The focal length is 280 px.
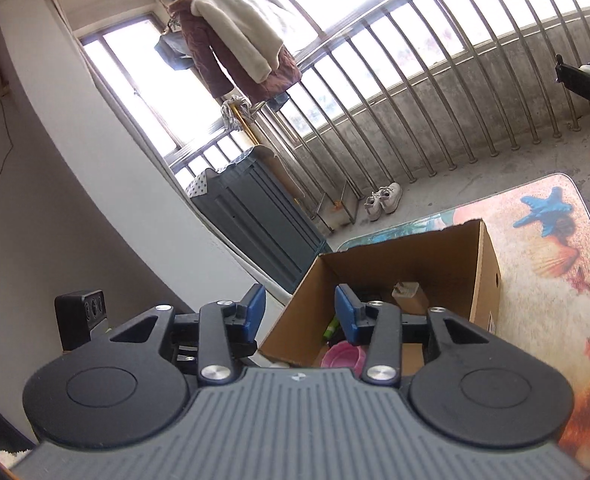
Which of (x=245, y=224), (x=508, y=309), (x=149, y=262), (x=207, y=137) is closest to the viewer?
(x=508, y=309)

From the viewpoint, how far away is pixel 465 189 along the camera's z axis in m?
1.280

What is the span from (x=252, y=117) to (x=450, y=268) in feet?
6.923

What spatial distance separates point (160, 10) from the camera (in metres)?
1.697

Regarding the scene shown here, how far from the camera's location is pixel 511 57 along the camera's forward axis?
823 millimetres

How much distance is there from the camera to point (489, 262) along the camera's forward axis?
0.980ft

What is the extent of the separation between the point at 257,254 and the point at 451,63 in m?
1.419

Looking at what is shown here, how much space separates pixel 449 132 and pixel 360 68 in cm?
64.8

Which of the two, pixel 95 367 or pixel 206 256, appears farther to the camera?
pixel 206 256

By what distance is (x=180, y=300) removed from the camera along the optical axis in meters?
1.085

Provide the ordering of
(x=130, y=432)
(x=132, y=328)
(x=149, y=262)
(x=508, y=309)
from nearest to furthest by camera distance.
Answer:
(x=130, y=432)
(x=132, y=328)
(x=508, y=309)
(x=149, y=262)

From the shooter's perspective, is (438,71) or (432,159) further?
(432,159)

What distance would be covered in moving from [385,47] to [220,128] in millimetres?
1432

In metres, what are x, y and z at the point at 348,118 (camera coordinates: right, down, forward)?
(0.359, -0.814, 1.752)

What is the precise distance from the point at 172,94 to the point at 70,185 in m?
1.445

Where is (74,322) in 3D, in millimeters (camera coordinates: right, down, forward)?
(-195, 75, 184)

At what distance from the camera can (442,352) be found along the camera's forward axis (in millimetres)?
61

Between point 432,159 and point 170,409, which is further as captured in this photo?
point 432,159

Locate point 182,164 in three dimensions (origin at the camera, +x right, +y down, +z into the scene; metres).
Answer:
(-0.814, -0.537, 1.879)

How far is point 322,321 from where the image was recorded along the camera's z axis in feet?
1.718

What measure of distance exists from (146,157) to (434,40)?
1.487 m

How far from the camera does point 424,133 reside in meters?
1.473

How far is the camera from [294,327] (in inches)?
18.95
